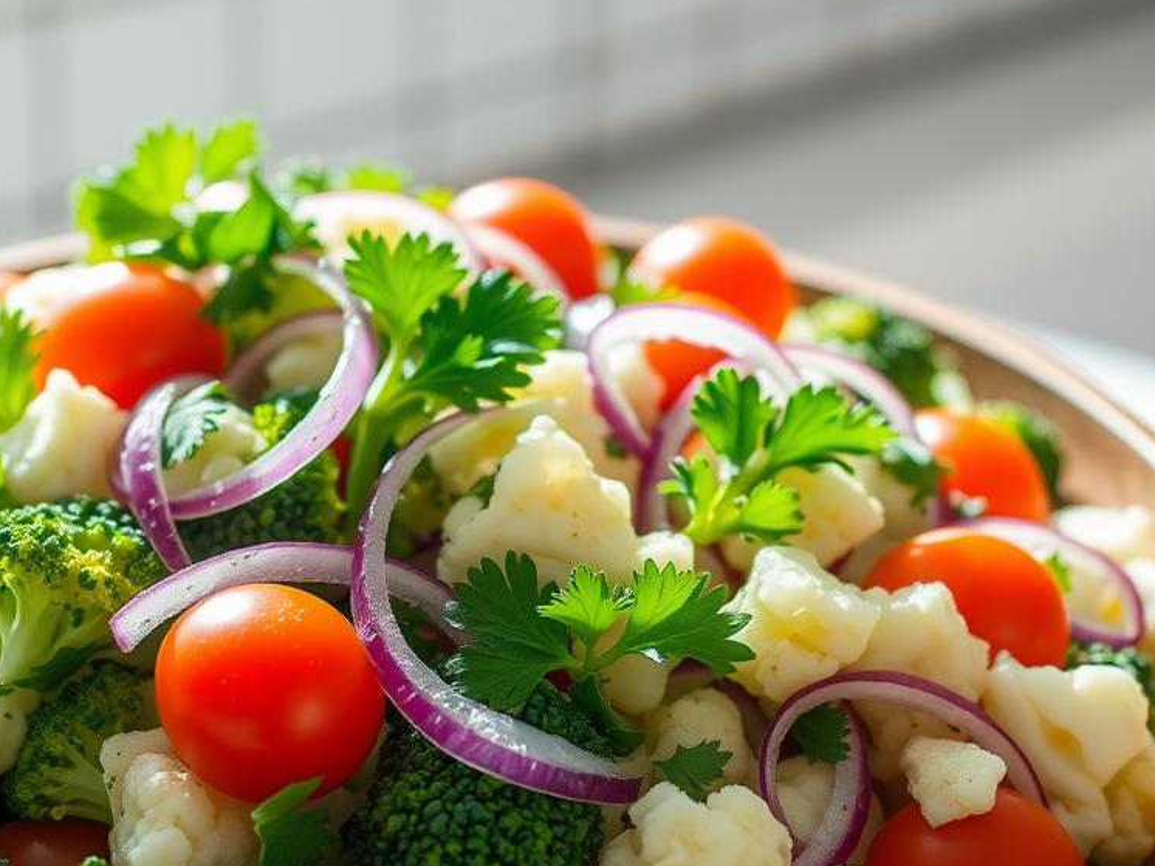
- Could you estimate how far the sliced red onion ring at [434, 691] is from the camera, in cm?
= 40.3
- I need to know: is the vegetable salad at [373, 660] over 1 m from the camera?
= Nope.
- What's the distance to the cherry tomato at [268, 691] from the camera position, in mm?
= 392
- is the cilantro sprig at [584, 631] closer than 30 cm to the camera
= Nope.
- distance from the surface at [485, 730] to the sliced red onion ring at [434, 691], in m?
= 0.011
